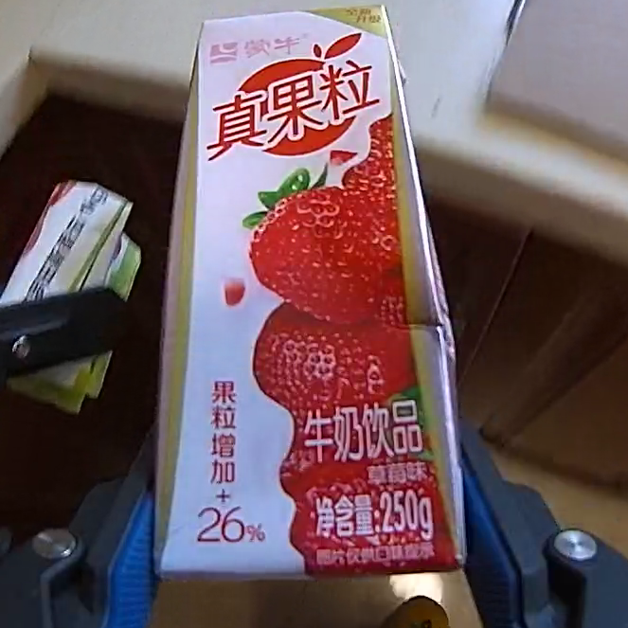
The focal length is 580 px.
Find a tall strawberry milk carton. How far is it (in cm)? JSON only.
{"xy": [312, 293], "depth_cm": 10.2}
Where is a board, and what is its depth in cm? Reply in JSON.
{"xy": [624, 8], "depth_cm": 29.4}
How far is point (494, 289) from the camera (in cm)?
35.4
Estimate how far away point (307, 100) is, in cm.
12.2
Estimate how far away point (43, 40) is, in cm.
34.8
